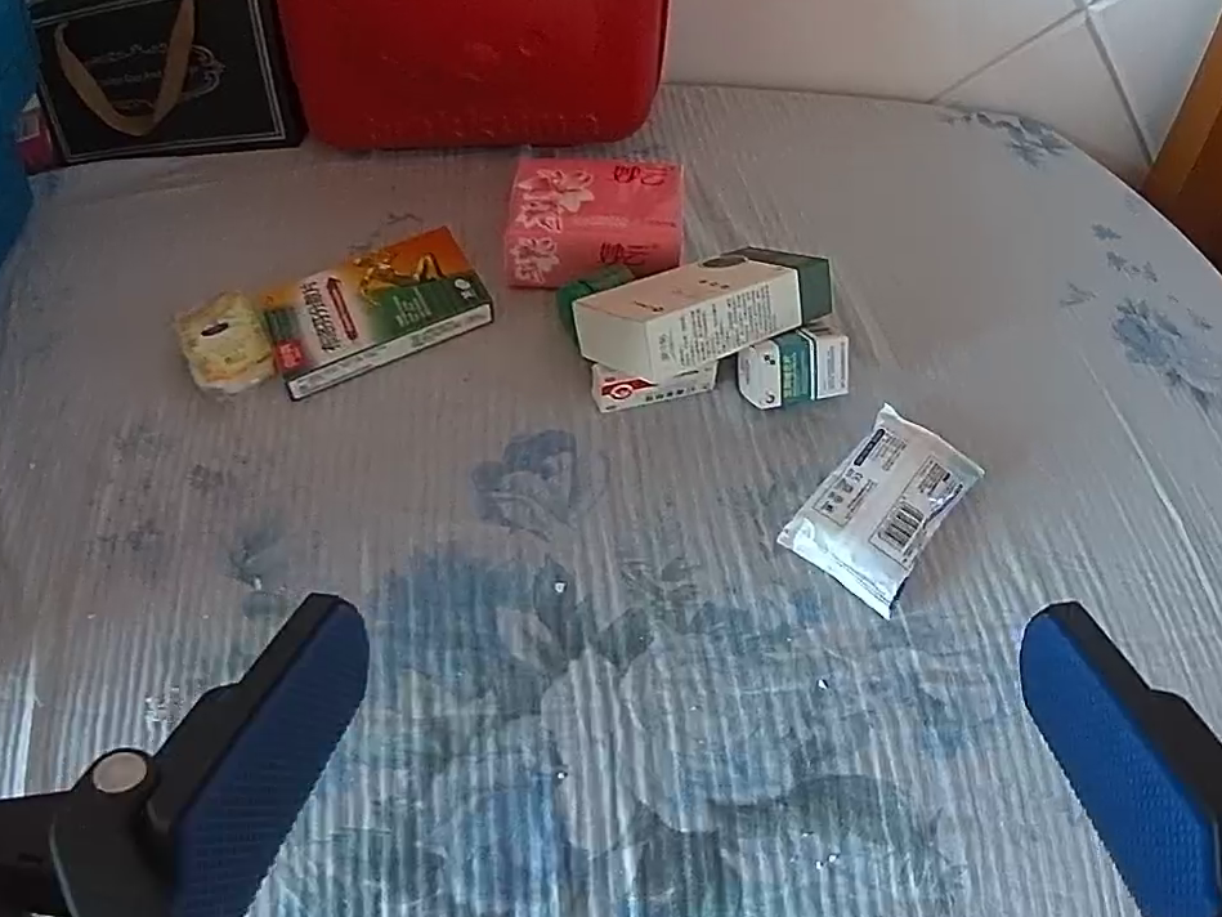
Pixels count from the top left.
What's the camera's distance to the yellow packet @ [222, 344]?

44.0cm

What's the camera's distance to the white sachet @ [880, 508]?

41.6cm

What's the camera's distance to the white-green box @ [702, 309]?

42.4cm

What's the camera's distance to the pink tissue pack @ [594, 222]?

49.9cm

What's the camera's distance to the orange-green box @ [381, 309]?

47.6cm

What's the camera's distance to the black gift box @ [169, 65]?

52.0cm

